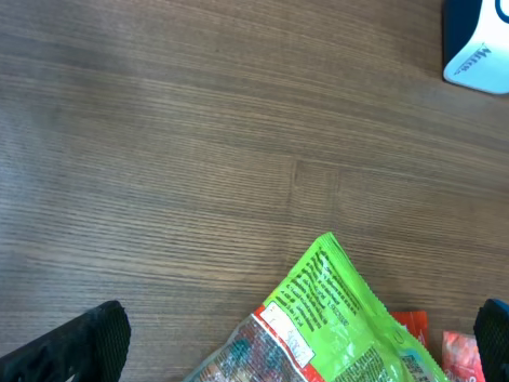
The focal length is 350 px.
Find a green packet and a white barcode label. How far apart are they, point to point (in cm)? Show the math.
Green packet: pixel (321, 340), depth ≈ 22.6 cm
White barcode label: pixel (273, 315), depth ≈ 21.6 cm
Gap across the image ≈ 3.6 cm
Depth gap = 22.6 − 21.6 = 1.0 cm
Total distance = √(gap across the image² + depth gap²) = √(3.6² + 1.0²) = 3.7 cm
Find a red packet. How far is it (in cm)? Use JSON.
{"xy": [413, 319], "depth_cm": 27.1}
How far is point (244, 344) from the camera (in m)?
0.212
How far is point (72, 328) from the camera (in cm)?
7.5
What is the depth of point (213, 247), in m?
0.242
